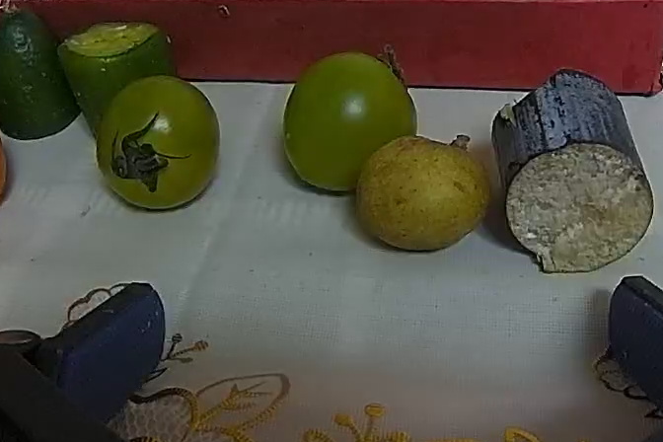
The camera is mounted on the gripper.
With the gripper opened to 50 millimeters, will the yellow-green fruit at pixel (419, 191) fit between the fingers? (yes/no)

Yes.

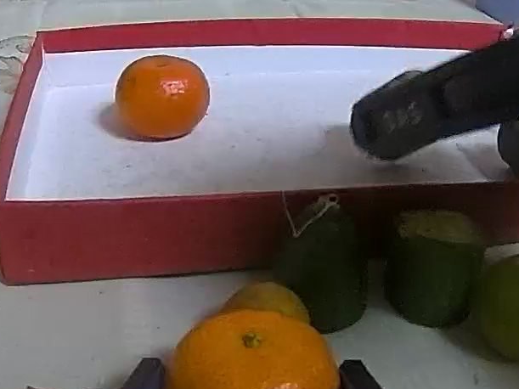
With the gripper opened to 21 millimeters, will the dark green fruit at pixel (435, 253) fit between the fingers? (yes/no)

No.

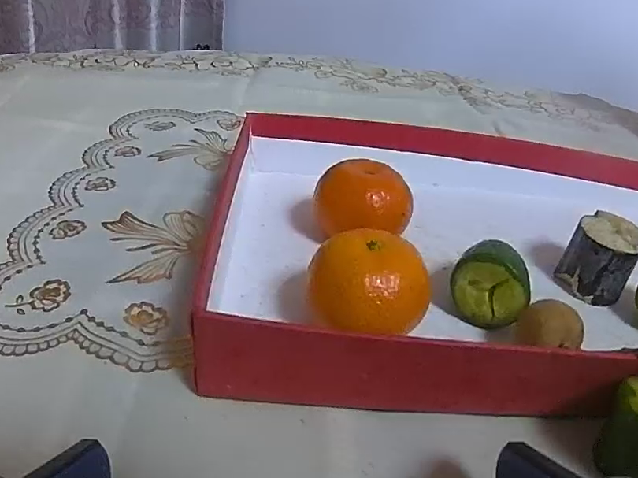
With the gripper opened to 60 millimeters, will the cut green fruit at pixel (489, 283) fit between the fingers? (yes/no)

Yes.

